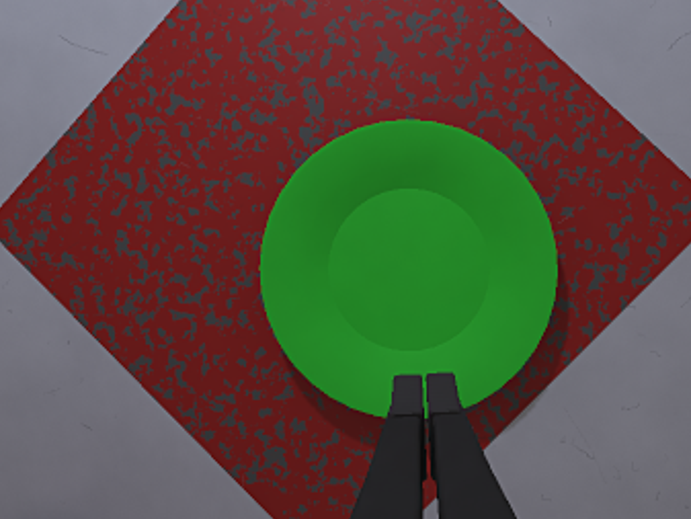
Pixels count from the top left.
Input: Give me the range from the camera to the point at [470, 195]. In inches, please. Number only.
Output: 12.4
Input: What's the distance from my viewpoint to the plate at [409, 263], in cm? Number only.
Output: 32.9
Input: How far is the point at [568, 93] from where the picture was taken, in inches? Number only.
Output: 12.2
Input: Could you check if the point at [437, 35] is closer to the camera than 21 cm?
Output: nope
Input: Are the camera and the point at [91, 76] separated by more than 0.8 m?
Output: nope
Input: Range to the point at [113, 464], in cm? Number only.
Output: 38.2
